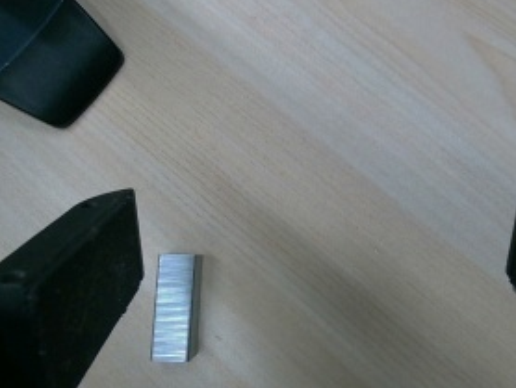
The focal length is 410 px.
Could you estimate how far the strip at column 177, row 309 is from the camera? It's roughly 13.1 cm from the lens.
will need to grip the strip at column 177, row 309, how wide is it Around 1.4 cm across.
